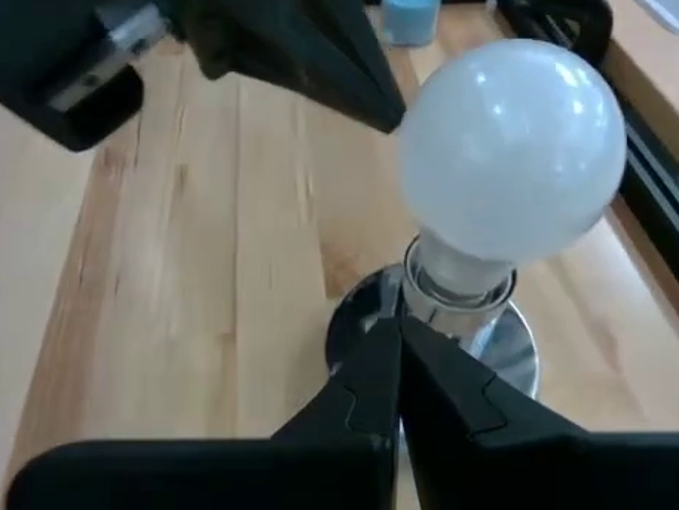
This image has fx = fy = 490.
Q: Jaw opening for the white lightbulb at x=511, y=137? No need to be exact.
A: 6 cm
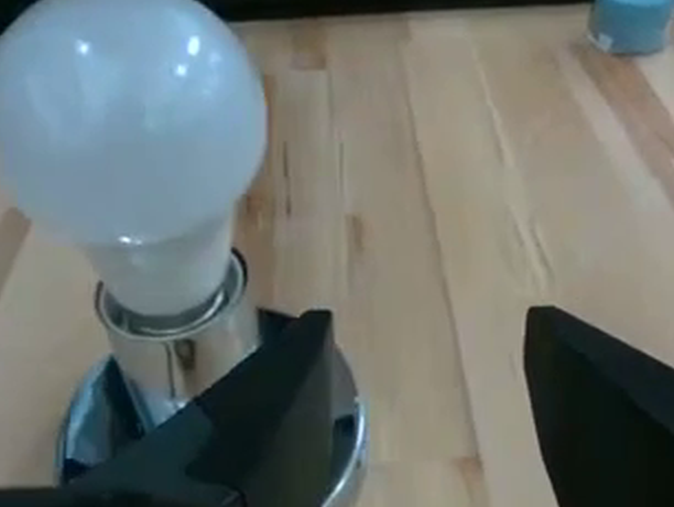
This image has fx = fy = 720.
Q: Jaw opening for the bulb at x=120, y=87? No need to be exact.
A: 6 cm
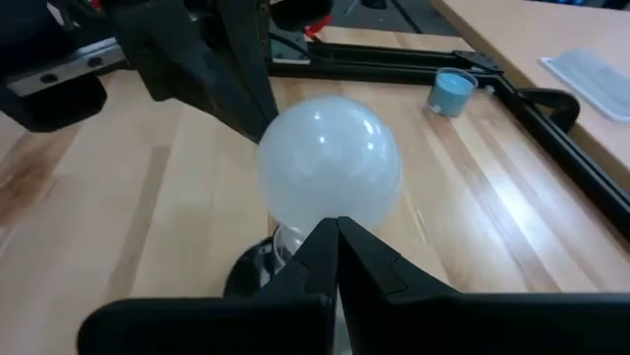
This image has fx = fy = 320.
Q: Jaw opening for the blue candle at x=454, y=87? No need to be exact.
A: 4 cm
